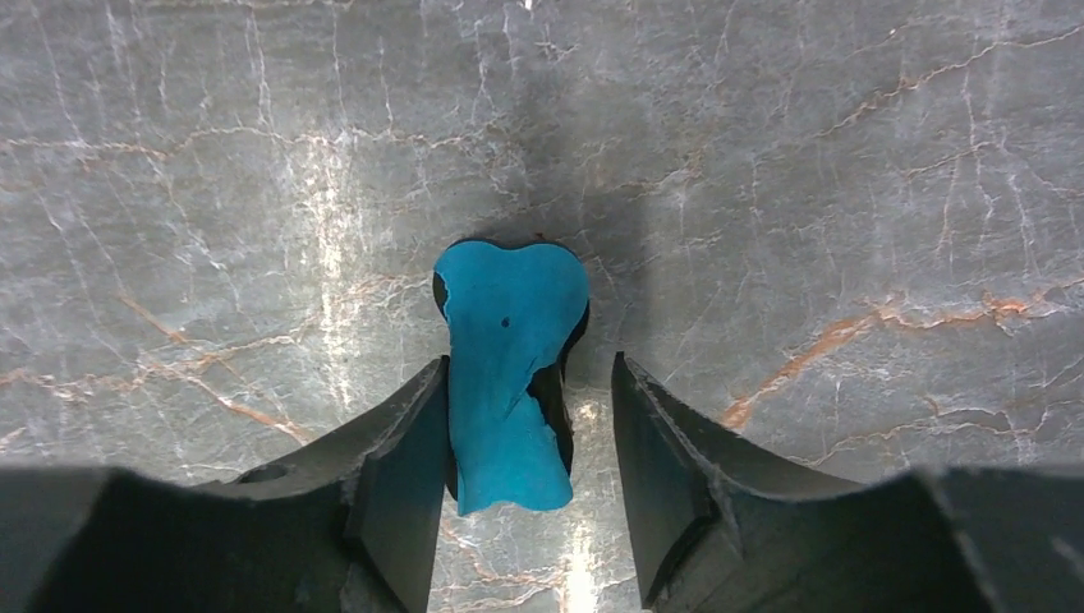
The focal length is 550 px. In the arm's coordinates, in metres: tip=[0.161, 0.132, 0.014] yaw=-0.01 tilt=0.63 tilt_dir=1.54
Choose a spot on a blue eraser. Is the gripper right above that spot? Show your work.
Blue eraser: pixel (505, 385)
Where the gripper would land: (533, 370)
Error right in the image ~ -0.007 m
Error up in the image ~ 0.003 m
Image right, in the arm's axes = (cos(yaw), sin(yaw)) = (cos(-0.01), sin(-0.01)) = (1.000, -0.010)
Image up, in the arm's axes = (-sin(yaw), cos(yaw)) = (0.010, 1.000)
Move = error right * image right + error up * image up = -0.007 * (1.000, -0.010) + 0.003 * (0.010, 1.000) = (-0.007, 0.003) m
New position = tip + move = (0.161, 0.132) + (-0.007, 0.003) = (0.154, 0.135) m
Length of the move = sqrt((-0.007)**2 + 0.003**2) = 0.008 m
Lined up (within 0.02 m)? 0.008 < 0.02, so yes
